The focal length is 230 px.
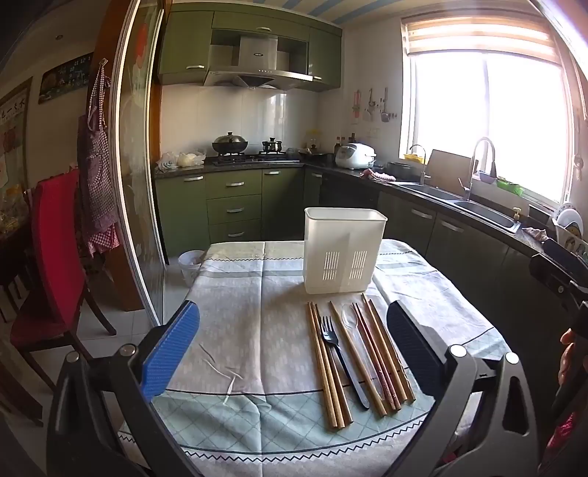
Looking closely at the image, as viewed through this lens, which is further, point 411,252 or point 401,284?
point 411,252

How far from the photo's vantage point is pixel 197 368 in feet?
0.86

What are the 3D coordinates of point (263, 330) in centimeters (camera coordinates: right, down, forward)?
(-4.7, 14.6, 34.6)

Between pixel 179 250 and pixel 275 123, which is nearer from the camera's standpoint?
pixel 179 250

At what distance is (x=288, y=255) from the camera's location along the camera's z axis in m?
0.58

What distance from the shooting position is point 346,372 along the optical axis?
270 mm

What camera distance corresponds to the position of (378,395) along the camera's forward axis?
229 mm

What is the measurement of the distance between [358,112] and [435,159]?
38.07 inches

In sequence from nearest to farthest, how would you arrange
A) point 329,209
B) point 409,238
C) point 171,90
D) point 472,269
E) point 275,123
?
point 329,209, point 472,269, point 409,238, point 171,90, point 275,123

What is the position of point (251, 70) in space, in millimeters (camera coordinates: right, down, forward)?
(-340, -1431, 1489)

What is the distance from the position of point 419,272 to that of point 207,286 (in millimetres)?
508

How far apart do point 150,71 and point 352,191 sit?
1.68 m

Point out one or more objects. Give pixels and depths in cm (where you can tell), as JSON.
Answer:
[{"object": "clear plastic spoon", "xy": [353, 323]}, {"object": "black plastic fork", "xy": [340, 358], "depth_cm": 29.2}, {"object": "white bin", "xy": [191, 266], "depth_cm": 147.2}, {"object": "pale patterned cloth", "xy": [239, 294], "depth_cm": 43.0}, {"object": "white slotted utensil holder", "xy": [344, 253], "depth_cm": 40.0}, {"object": "red chair", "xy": [55, 257]}]

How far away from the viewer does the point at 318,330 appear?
1.137 ft

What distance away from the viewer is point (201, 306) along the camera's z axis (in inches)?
15.17

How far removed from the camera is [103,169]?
76.9 cm

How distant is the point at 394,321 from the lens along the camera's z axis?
95 mm

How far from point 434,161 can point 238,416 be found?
1.77 metres
